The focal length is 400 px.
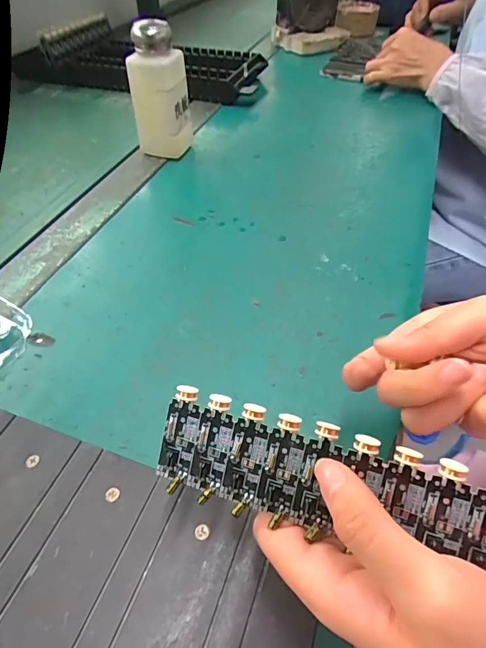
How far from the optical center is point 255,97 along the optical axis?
1.867 feet

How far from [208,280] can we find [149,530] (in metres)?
0.201

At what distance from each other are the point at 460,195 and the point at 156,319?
0.573 metres

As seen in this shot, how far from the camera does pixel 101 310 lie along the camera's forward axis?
1.052ft

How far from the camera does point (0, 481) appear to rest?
217 millimetres

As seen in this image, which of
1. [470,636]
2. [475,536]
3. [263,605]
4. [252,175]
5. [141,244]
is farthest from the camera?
[252,175]

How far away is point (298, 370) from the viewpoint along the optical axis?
0.929ft

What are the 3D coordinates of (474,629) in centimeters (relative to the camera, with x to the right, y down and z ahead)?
(6.7, 8.8, 11.4)

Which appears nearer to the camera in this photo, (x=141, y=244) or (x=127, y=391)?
(x=127, y=391)

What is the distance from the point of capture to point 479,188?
61.3cm

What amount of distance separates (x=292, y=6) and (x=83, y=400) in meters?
0.781

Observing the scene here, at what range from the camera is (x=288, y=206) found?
41.1 cm

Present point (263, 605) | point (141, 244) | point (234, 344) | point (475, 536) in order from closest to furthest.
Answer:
1. point (475, 536)
2. point (263, 605)
3. point (234, 344)
4. point (141, 244)

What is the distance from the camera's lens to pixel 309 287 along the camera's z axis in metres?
0.341

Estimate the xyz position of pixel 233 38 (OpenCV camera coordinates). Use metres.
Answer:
(-0.023, -0.659, 0.911)

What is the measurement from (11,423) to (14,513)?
56mm

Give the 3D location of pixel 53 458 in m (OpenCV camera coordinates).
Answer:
(-0.109, 0.077, 0.226)

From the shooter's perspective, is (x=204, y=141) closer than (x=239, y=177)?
No

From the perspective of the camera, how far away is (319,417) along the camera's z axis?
10.18 inches

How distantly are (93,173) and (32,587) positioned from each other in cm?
41.1

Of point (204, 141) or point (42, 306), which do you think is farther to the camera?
point (204, 141)

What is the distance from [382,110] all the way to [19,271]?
1.709 feet

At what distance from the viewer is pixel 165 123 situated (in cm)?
44.6
